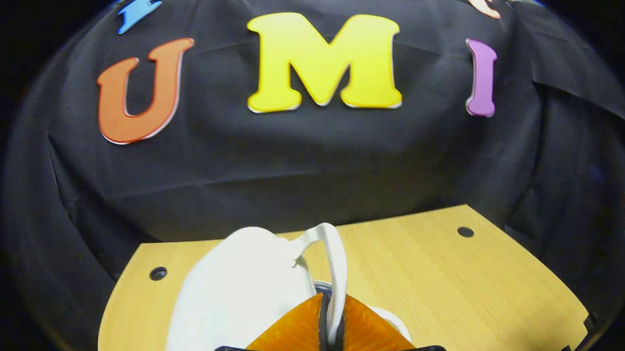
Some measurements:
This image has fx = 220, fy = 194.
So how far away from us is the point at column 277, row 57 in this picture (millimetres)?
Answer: 393 millimetres, roughly.
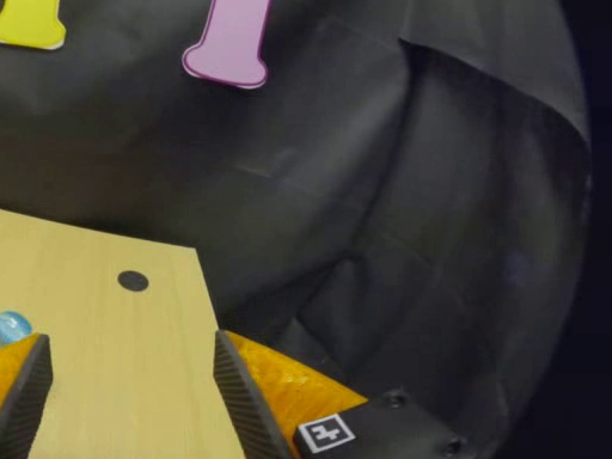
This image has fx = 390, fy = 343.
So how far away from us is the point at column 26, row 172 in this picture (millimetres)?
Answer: 581 millimetres, roughly.
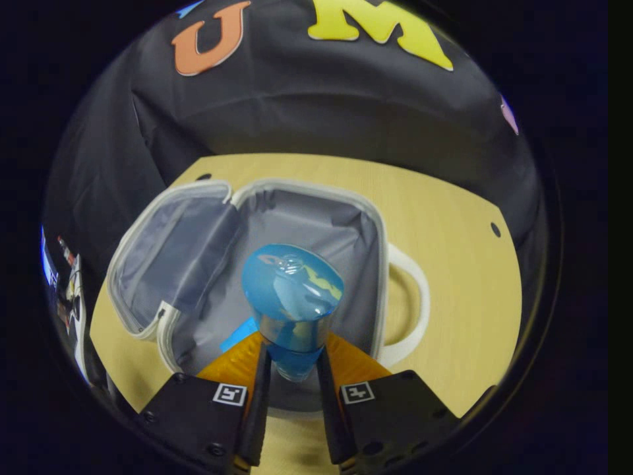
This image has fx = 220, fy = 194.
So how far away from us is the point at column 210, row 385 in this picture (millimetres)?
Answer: 56 millimetres, roughly.
